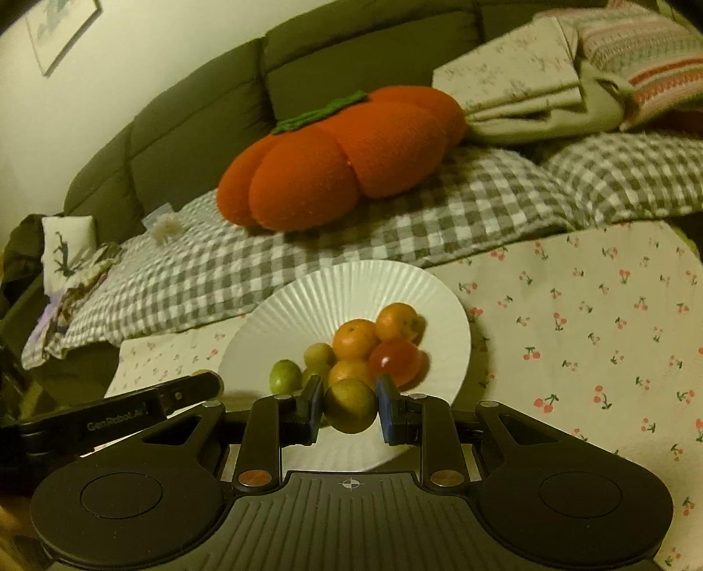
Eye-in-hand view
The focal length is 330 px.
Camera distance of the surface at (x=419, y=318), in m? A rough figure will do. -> Approx. 0.26 m.
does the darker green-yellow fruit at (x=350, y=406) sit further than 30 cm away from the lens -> No.
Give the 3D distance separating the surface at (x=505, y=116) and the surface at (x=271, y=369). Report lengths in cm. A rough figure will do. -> Approx. 46 cm.
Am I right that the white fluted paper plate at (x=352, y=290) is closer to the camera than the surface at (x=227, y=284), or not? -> Yes.
